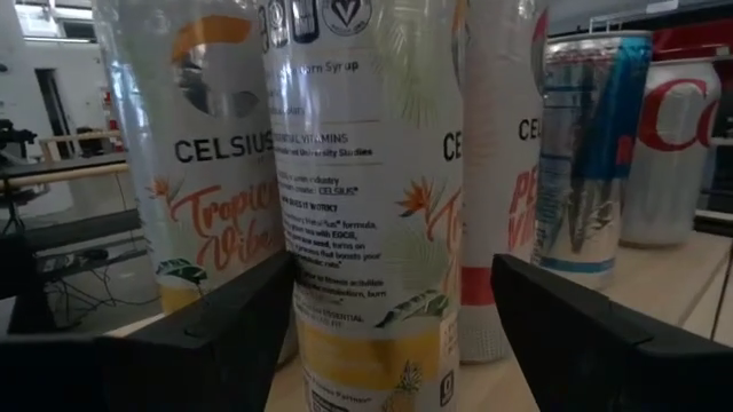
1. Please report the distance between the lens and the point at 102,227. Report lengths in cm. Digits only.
220.6
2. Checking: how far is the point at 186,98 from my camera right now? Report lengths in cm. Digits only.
11.4
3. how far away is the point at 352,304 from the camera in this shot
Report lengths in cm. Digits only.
9.7
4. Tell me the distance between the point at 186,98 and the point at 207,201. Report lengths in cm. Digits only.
3.4
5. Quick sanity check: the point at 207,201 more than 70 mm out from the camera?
yes
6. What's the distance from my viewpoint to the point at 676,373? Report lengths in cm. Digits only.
5.1
